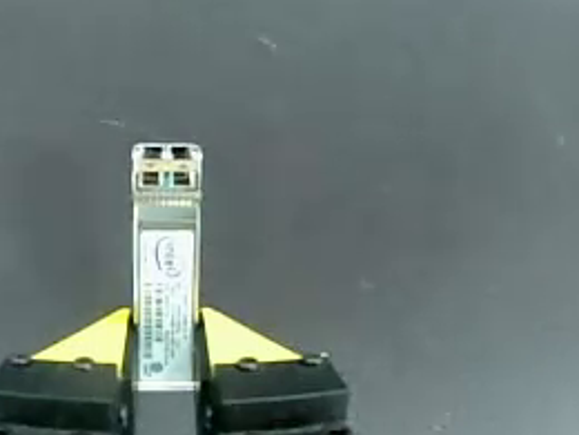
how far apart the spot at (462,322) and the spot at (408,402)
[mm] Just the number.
29
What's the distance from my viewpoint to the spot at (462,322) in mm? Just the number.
140
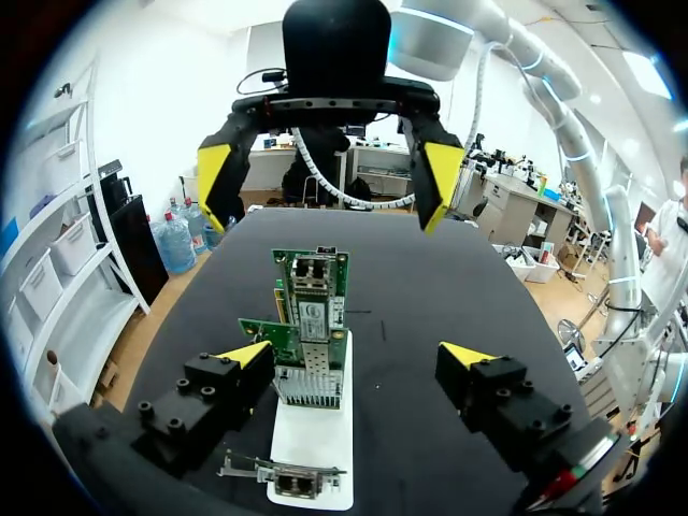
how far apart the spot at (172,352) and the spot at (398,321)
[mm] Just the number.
338
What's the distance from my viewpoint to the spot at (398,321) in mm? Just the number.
321
